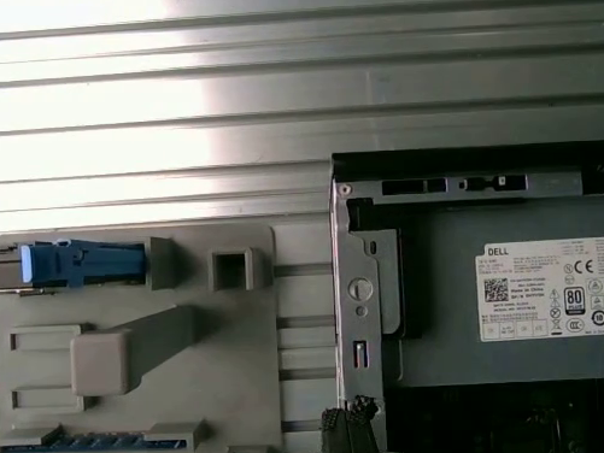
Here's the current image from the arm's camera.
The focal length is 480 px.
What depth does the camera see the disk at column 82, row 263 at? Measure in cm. 24.9
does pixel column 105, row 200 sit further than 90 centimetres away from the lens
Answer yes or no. no
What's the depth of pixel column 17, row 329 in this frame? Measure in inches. 14.0
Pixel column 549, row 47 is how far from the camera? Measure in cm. 36.5
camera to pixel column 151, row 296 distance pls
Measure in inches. 14.3
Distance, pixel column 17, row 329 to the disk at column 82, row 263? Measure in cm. 15.7
